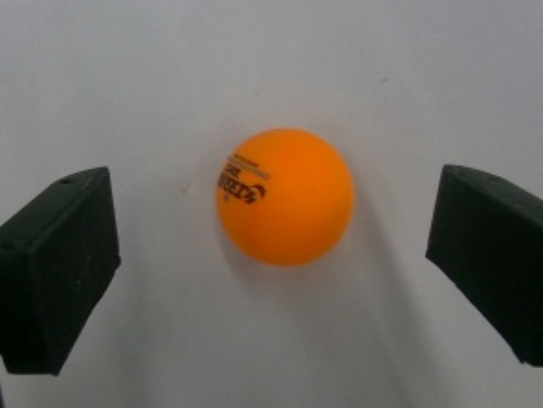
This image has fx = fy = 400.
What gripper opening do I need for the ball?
The ball: about 1.5in.
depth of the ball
It's roughly 4.0in from the lens.
